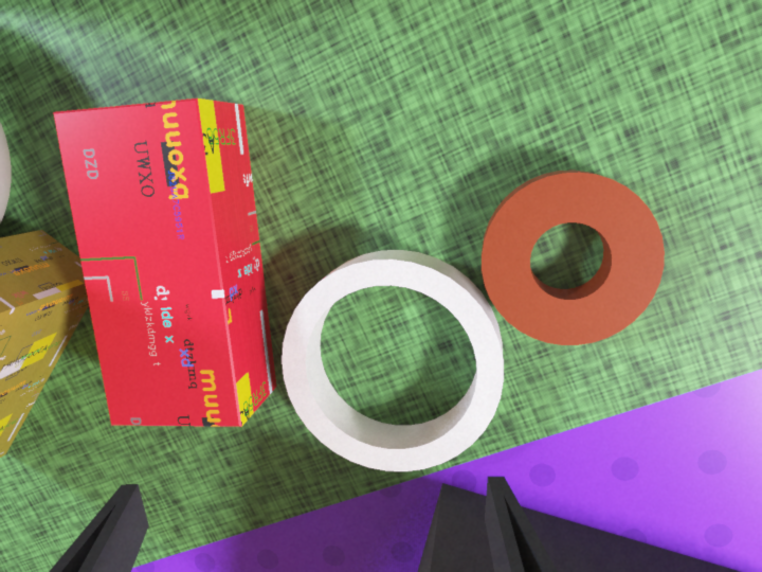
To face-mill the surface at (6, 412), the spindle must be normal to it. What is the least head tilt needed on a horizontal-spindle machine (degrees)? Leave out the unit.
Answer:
0
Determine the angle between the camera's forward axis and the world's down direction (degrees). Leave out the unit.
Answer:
17
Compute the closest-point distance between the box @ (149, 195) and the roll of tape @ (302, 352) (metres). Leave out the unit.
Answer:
0.013
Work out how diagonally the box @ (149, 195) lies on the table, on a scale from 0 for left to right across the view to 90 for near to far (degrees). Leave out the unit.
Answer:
86
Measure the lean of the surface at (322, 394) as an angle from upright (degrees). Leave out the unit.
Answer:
0
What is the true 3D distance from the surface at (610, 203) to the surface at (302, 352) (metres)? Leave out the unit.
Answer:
0.143
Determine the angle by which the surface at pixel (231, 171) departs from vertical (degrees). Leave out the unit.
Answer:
0
